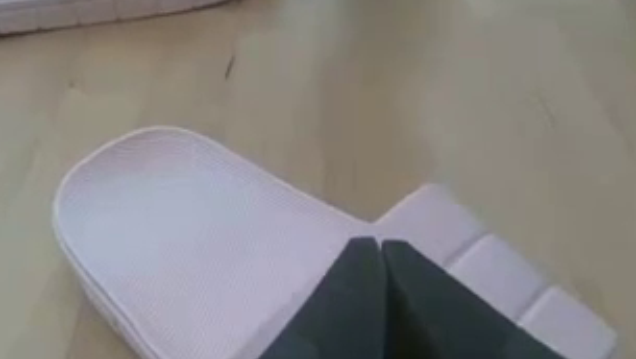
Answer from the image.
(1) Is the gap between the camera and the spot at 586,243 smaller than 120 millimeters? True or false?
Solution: false
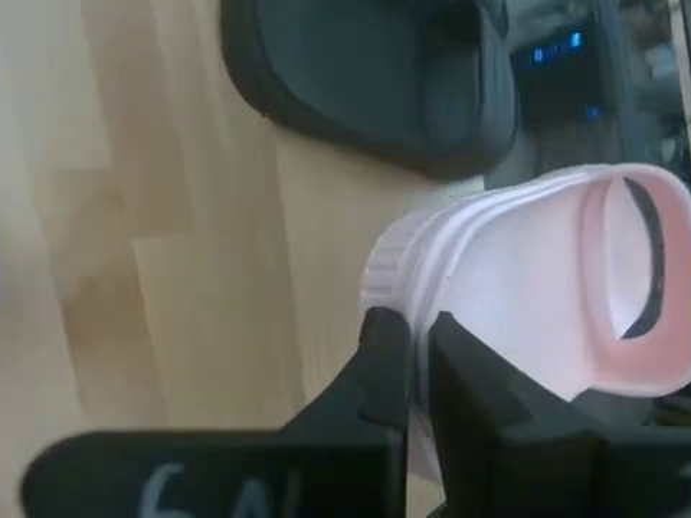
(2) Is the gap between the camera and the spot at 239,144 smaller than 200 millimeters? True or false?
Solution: false
